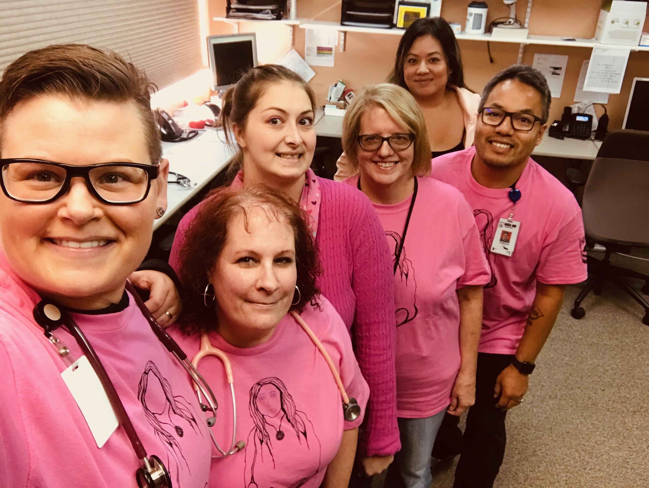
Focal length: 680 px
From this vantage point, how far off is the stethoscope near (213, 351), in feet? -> Its depth is about 3.4 ft.
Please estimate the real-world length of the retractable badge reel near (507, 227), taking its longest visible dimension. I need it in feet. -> Maybe 0.5 ft.
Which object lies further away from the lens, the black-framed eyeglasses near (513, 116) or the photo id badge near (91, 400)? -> My answer is the black-framed eyeglasses.
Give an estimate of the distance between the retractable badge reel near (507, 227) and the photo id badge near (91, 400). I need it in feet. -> ~2.9 ft
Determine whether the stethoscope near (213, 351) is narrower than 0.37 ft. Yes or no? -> no
